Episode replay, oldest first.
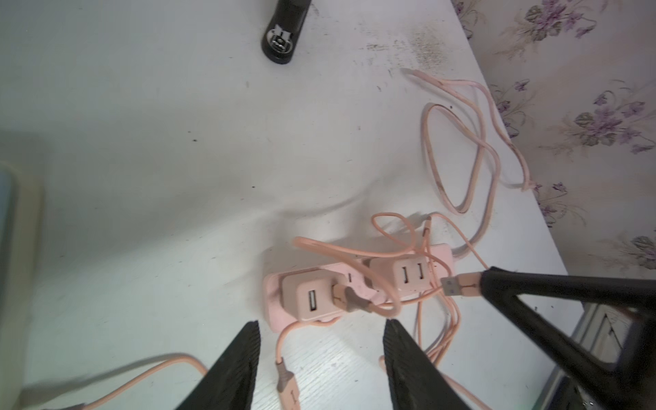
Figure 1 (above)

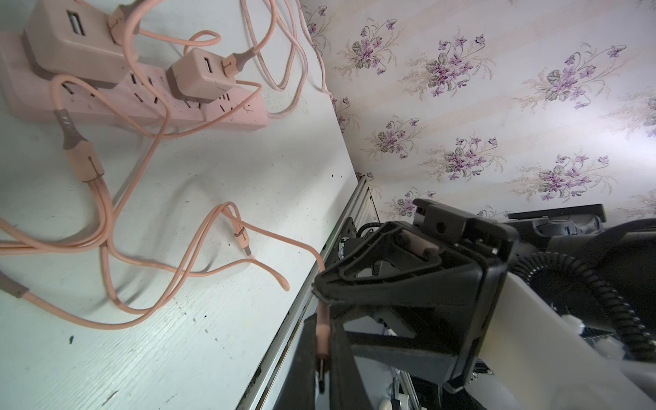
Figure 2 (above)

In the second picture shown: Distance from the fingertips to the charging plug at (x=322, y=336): 13 millimeters.
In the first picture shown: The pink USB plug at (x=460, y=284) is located 118 millimeters from the end effector's fingertips.
